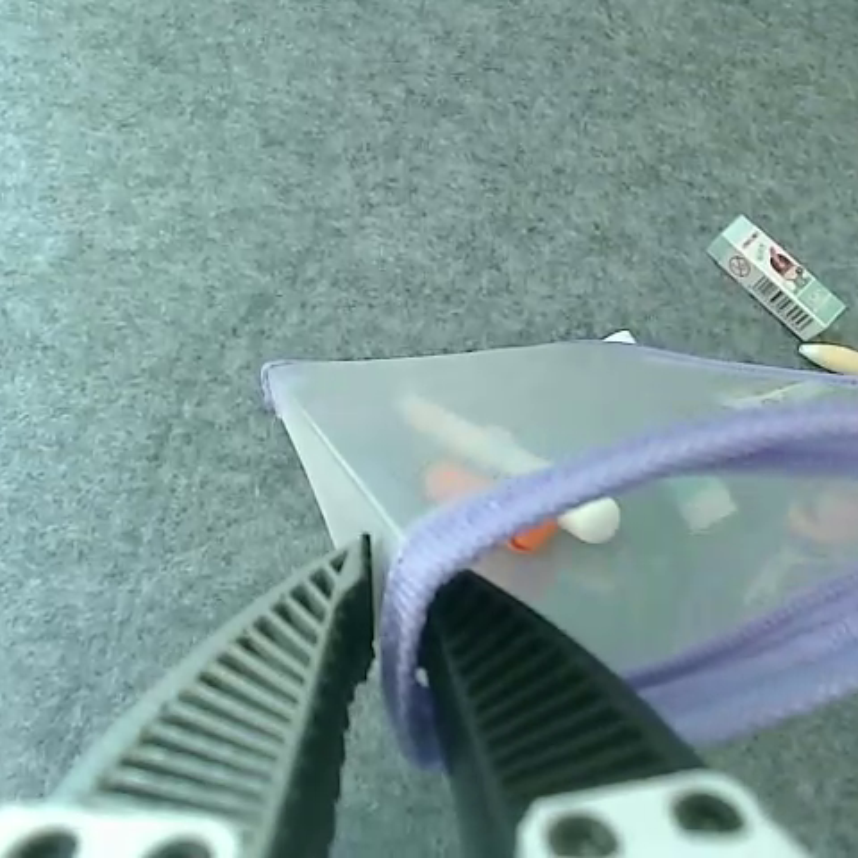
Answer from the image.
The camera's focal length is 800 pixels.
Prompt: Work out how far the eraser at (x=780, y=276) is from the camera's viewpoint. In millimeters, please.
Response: 353 millimeters

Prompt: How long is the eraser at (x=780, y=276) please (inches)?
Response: 2.4 inches

